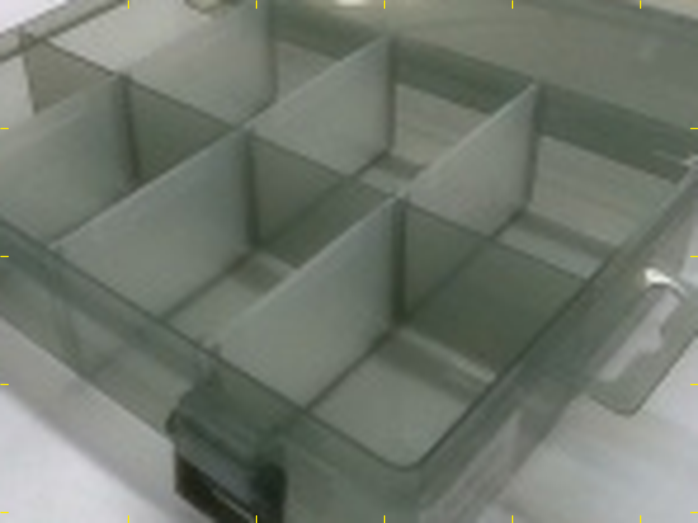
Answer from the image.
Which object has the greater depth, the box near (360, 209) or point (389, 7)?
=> Between the box near (360, 209) and point (389, 7), the greater distance from the camera belongs to point (389, 7).
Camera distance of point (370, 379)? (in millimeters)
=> From the look of it, point (370, 379) is 250mm from the camera.
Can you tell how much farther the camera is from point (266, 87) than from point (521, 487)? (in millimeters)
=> Subtracting the depth of point (521, 487) from that of point (266, 87) gives 110mm.
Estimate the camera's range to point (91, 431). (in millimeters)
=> Along the camera's viewing axis, point (91, 431) is 238mm out.
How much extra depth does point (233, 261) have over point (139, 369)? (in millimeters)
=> With point (139, 369) set to zero depth, point (233, 261) sits at 58mm.
